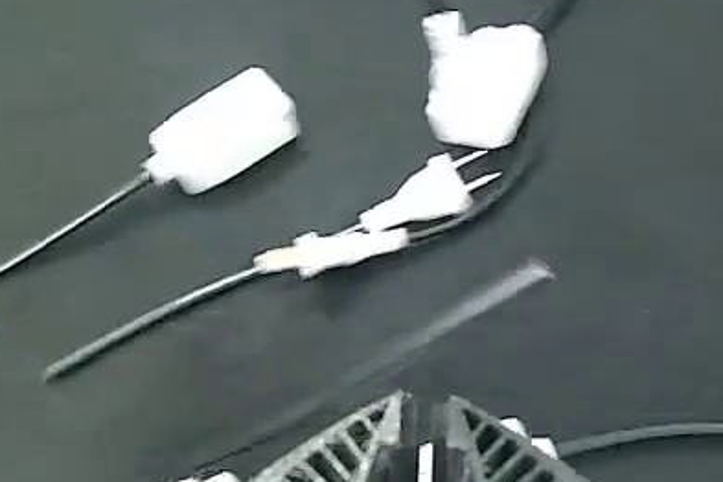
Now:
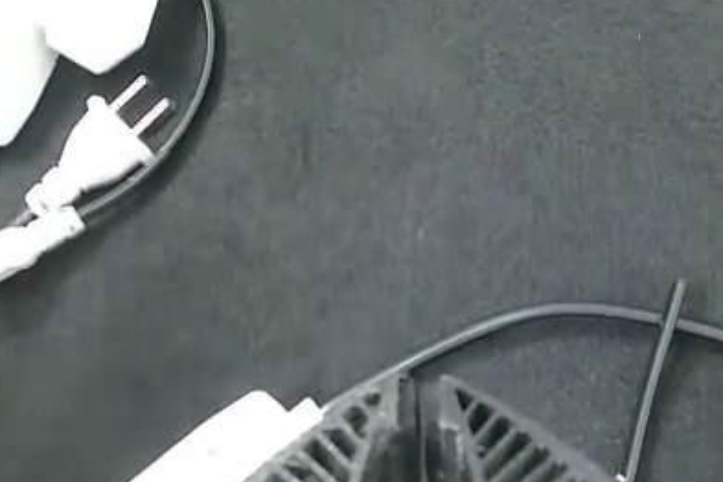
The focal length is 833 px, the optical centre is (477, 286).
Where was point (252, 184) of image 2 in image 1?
[536, 256]
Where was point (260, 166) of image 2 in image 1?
[545, 243]
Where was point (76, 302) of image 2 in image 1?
[380, 303]
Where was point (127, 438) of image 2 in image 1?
hidden
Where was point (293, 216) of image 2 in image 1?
[561, 290]
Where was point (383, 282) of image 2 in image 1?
[619, 365]
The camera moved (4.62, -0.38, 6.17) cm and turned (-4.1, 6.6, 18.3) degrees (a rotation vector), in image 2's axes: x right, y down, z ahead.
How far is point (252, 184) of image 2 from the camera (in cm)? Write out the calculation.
Same point in image 1: (536, 256)
Lens distortion: small
Without the rotation = (536, 256) rotated by (4.1, -6.6, -18.3) degrees = (420, 195)
Shift in x = 420 - 252 = 168 px
Pixels from centre = 420 - 477 = -57 px
Depth = (focal length * move right - pixels from centre * move ahead) / shift = (833 * 4.62 - (-57) * 6.17) / 168 = (3848.46 - (-351.69)) / 168 = 4200.15 / 168 = 25.0 cm
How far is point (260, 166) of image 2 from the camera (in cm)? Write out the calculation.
Same point in image 1: (545, 243)
Lens distortion: small
Without the rotation = (545, 243) rotated by (4.1, -6.6, -18.3) degrees = (424, 180)
Shift in x = 424 - 260 = 164 px
Pixels from centre = 424 - 477 = -53 px
Depth = (focal length * move right - pixels from centre * move ahead) / shift = (833 * 4.62 - (-53) * 6.17) / 164 = (3848.46 - (-327.01)) / 164 = 4175.47 / 164 = 25.5 cm
